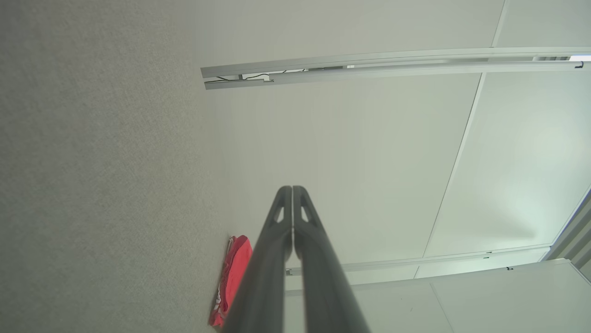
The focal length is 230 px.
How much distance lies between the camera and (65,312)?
5.91 inches

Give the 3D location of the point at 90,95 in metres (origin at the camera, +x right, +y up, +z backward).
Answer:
(-0.170, 0.068, -0.179)

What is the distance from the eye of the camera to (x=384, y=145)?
0.730 metres

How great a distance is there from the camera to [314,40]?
0.583 m

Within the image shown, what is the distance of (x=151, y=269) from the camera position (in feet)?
0.806

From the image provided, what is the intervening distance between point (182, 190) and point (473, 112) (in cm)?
85.3

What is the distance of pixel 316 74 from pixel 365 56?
14.3cm

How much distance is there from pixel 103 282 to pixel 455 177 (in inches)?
38.62

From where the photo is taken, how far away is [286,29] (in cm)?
57.0

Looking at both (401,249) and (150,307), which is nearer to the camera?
(150,307)

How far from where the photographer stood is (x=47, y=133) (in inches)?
5.74

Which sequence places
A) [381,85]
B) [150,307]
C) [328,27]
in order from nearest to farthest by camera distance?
[150,307]
[328,27]
[381,85]

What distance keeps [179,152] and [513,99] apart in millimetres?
957

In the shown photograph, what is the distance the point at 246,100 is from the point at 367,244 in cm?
74.5

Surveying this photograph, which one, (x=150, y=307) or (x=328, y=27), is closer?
(x=150, y=307)

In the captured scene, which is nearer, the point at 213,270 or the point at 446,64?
the point at 213,270

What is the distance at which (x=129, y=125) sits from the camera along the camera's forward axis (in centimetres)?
22.3

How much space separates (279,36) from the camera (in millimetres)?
577

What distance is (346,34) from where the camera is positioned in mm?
580

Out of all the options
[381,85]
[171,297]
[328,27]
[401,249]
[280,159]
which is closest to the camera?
[171,297]

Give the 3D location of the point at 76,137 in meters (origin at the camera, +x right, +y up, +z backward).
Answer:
(-0.169, 0.031, -0.168)

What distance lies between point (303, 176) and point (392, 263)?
0.626m

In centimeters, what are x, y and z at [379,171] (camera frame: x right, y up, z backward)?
(29.6, 1.9, -77.9)
